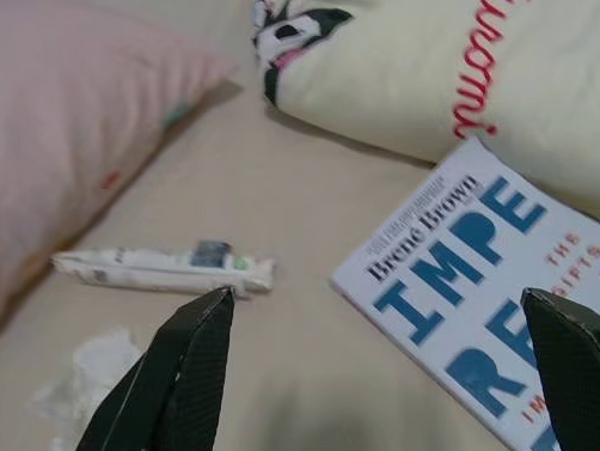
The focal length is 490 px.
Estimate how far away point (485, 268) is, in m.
0.313
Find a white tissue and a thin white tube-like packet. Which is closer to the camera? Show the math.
White tissue: pixel (68, 402), depth: about 28.9 cm
Thin white tube-like packet: pixel (199, 270), depth: about 32.2 cm
Depths: 28.9 < 32.2
Closer: white tissue
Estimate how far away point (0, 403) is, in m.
0.291
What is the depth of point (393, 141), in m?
0.369
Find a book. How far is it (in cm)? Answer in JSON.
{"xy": [440, 276], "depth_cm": 31.5}
